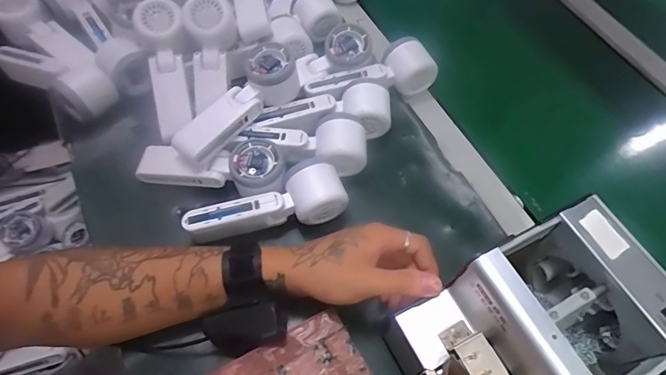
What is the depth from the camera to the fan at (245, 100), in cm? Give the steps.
Opposite edges: (186, 160), (292, 60)
Physical size across the line of sight ≈ 16.0 cm
Apparent size = sqrt((292 - 186)^2 + (160 - 60)^2) = 146 px
Focal length ≈ 450 px
Depth = focal length * physical size / apparent size = 450 * 16.0 / 146 = 49.3 cm
